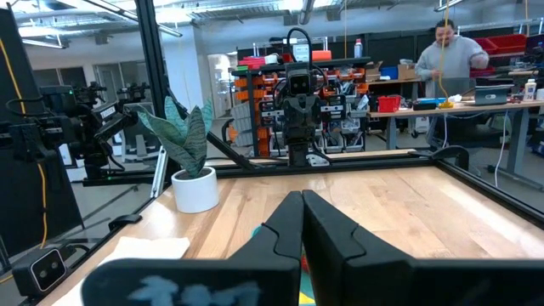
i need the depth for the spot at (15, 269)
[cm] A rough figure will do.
35 centimeters, roughly.
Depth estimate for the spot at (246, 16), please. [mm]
Roughly 4765 millimeters.
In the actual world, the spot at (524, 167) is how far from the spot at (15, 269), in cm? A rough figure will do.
386 centimeters
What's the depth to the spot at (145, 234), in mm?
I'd say 505 millimeters.
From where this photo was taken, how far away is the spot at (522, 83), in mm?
Roughly 2373 millimeters.
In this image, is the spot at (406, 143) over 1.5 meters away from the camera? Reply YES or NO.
YES
